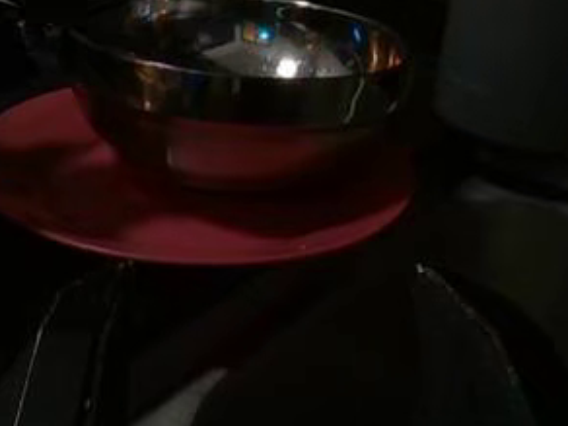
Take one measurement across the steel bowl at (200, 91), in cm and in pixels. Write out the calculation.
Physical size: about 13.8 cm
Edges: (78, 91), (405, 91)
Size in the image = 405 - 78 = 327 px
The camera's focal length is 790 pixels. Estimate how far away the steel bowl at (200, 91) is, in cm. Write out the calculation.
Distance = focal length * physical size / size in the image = 790 * 13.8 / 327 = 33.3 cm
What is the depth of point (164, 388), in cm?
30.5
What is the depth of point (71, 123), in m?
0.413
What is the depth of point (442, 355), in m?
0.094
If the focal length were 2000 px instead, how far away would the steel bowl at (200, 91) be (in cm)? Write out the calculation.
Distance = focal length * physical size / size in the image = 2000 * 13.8 / 327 = 84.4 cm
